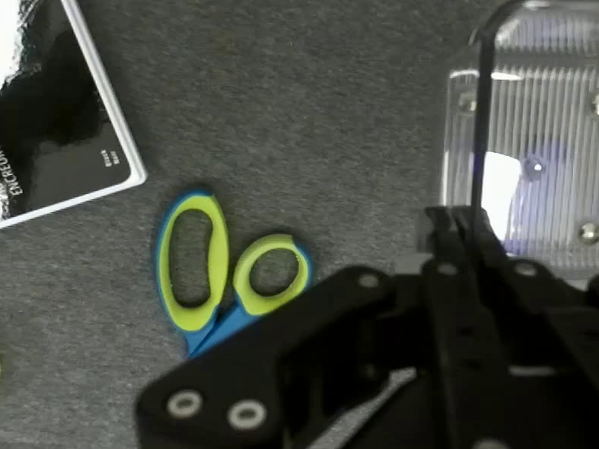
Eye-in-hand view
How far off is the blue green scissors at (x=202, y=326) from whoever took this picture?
12.0 in
